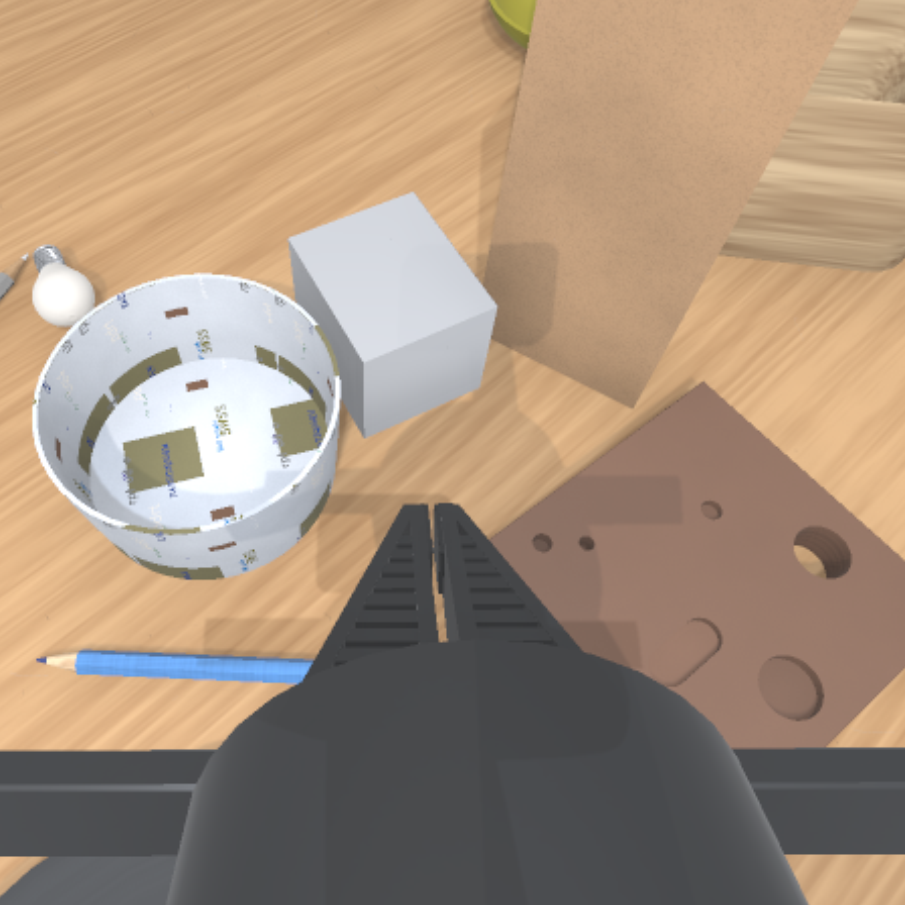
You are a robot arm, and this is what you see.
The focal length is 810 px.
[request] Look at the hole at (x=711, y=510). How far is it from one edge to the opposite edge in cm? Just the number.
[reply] 0.8
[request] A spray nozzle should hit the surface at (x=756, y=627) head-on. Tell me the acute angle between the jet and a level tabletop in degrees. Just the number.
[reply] 90
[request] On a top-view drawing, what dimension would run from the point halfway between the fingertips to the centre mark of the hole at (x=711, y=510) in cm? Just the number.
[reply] 12.5
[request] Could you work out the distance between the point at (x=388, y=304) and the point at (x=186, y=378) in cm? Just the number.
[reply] 9.6
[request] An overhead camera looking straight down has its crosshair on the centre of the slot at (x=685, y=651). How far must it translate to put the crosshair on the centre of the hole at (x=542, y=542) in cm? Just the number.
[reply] 5.7
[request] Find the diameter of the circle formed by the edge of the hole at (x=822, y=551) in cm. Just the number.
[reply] 2.0
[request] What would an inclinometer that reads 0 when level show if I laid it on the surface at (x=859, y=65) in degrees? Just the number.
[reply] 90
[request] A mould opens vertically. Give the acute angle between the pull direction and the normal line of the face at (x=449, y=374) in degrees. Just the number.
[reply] 90
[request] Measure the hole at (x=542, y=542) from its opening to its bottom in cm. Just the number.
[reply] 0.6
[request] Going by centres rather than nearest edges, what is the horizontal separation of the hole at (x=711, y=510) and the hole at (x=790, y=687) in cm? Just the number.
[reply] 6.3
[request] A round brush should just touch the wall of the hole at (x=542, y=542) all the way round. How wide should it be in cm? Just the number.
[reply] 0.7
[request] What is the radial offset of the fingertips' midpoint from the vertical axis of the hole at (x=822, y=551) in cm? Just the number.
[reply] 15.3
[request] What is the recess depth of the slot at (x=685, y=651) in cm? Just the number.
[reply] 0.4
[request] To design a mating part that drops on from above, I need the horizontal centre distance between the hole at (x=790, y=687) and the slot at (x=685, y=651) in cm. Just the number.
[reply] 3.4
